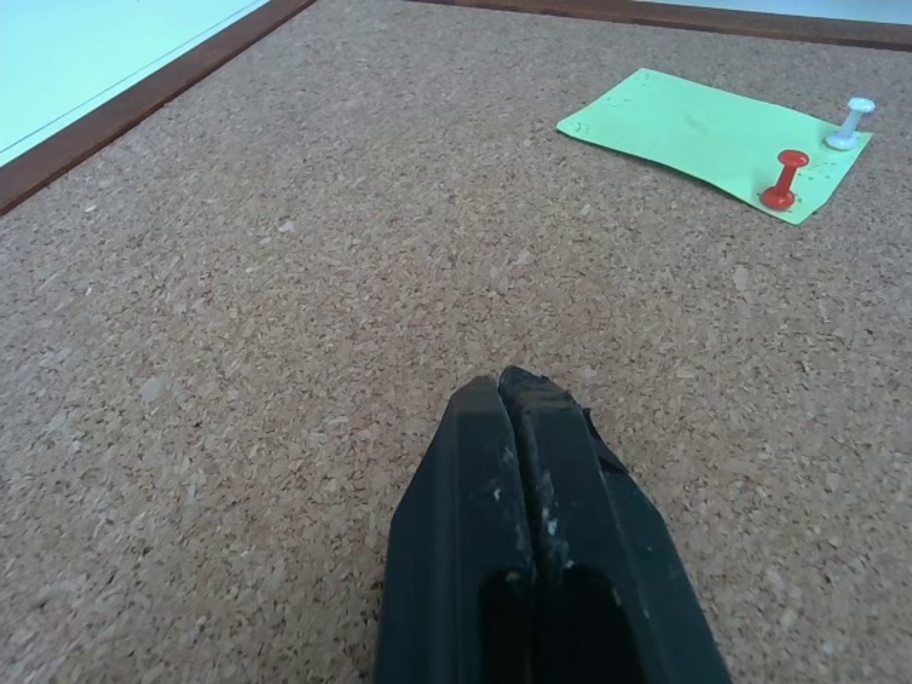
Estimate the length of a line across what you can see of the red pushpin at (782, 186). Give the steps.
True size ≈ 1.5 cm
Endpoints: (773, 208), (798, 151)
Apparent size = √((798 - 773)² + (208 - 151)²) = 62 px
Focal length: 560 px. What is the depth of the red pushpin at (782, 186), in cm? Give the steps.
Distance from the camera = focal length × true size / apparent size = 560 × 1.5 / 62 = 13.5 cm
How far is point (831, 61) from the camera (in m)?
0.192
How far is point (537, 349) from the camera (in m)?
0.116
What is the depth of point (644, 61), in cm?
19.8
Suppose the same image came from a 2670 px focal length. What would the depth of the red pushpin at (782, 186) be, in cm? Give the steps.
Distance from the camera = focal length × true size / apparent size = 2670 × 1.5 / 62 = 64.6 cm
